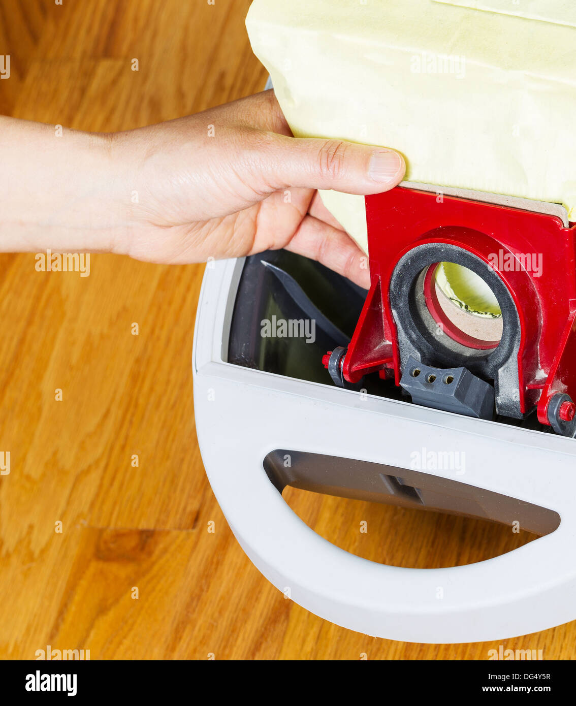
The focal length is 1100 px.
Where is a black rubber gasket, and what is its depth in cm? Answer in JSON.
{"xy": [423, 327], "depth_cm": 50.4}
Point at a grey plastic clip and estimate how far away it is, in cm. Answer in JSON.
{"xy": [448, 389], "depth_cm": 48.0}
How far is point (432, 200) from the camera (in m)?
0.47
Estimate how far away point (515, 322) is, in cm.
46.5
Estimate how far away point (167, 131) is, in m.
0.57
